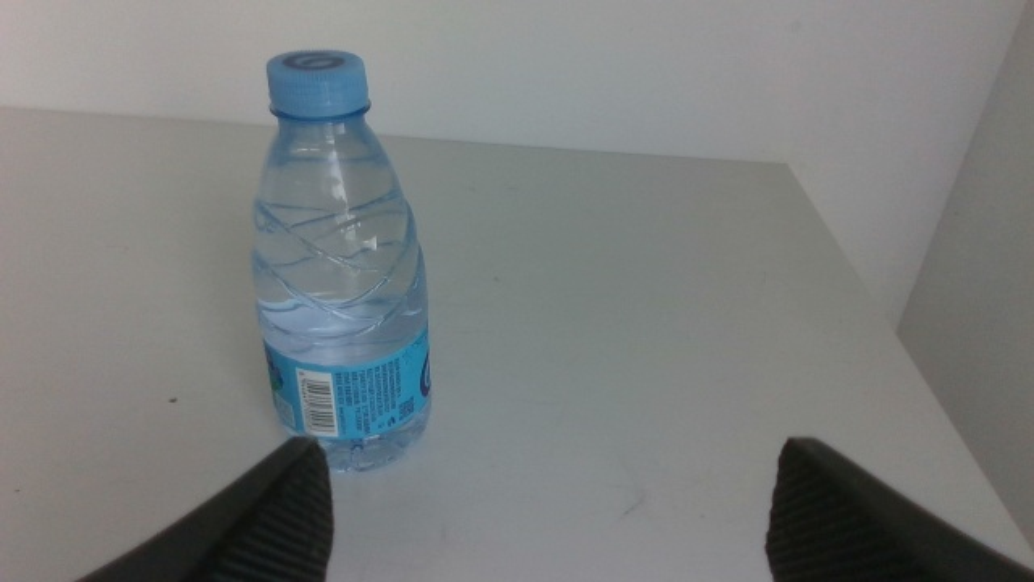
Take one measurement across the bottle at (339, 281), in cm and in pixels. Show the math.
Actual span ≈ 16.2 cm
Endpoints: (313, 51), (361, 469)
Apparent span = sqrt((361 - 313)^2 + (469 - 51)^2) = 421 px
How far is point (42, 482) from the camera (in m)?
0.287
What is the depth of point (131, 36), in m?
0.590
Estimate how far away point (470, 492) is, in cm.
29.5
